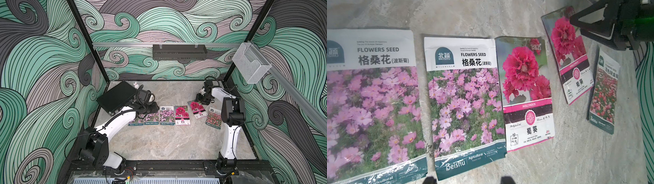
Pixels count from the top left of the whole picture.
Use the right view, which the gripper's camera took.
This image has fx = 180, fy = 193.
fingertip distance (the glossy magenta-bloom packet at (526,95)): 0.238 m
